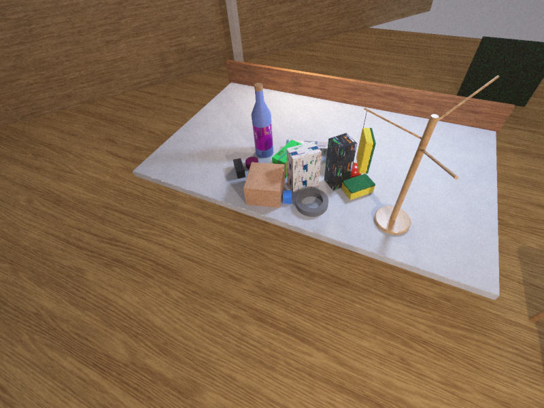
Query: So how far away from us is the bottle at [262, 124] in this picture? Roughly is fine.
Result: 1112 mm
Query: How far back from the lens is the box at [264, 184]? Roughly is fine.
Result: 1010 mm
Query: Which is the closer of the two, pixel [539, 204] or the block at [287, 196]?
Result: The block at [287, 196]
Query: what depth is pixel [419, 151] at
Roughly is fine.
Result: 754 mm
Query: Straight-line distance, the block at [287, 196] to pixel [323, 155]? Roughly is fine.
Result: 302 mm
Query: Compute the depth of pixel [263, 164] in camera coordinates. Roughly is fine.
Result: 1078 mm
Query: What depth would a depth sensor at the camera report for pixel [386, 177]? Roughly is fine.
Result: 1120 mm
